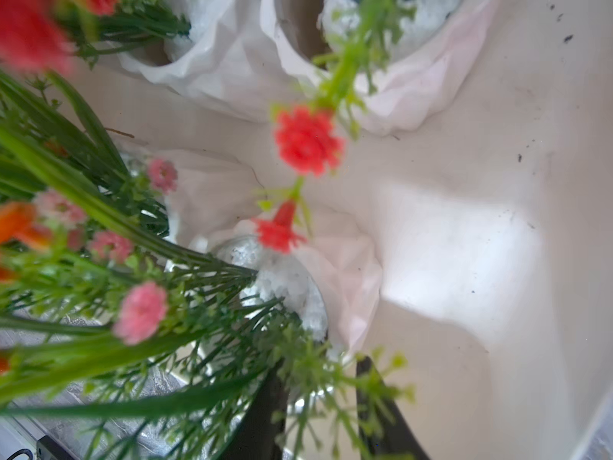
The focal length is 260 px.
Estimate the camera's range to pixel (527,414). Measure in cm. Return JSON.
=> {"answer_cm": 15.2}
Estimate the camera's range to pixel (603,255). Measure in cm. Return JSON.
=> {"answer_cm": 12.7}
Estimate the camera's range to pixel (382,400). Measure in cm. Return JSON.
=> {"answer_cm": 7.3}
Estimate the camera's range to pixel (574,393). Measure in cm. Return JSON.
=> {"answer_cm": 14.1}
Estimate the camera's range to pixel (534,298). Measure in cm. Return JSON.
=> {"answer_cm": 14.2}
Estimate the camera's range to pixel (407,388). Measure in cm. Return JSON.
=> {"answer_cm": 17.9}
